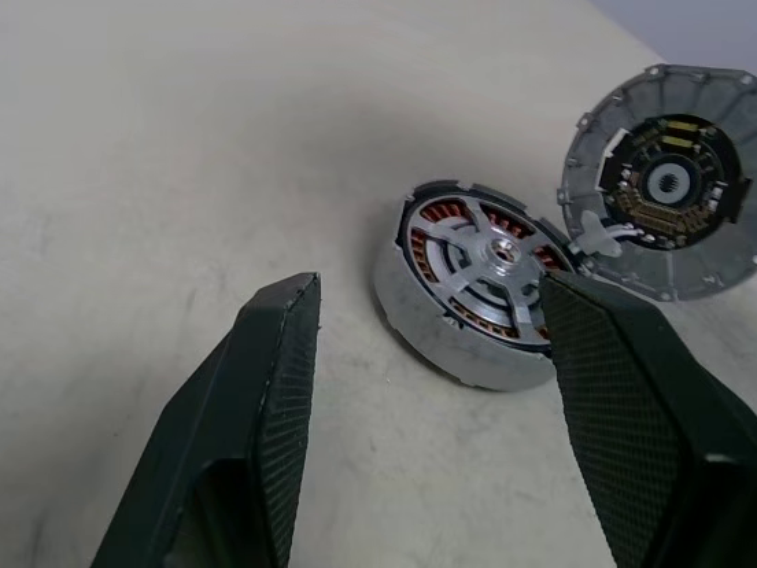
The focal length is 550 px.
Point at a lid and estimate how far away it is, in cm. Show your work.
Position in the image: (689, 157)
Edge pixels: (673, 299), (692, 68)
Apparent size = √((692 - 673)² + (299 - 68)²) = 232 px
Real size ≈ 8.6 cm
Depth = focal length · real size / apparent size = 550 · 8.6 / 232 = 20.4 cm
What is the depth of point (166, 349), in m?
0.179
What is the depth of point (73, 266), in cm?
18.8
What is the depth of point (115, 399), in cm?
16.1
